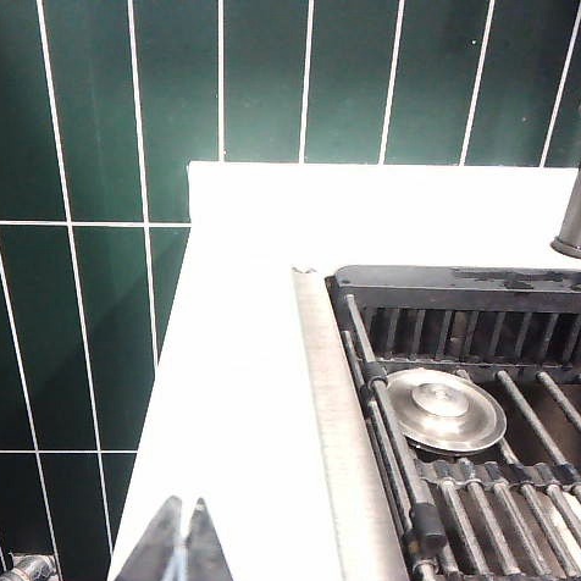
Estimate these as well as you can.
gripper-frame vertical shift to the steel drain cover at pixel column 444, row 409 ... Down: 17.0 cm.
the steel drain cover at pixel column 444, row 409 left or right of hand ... Right.
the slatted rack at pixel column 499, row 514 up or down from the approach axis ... Down.
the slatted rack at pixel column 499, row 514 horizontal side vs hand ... Right.
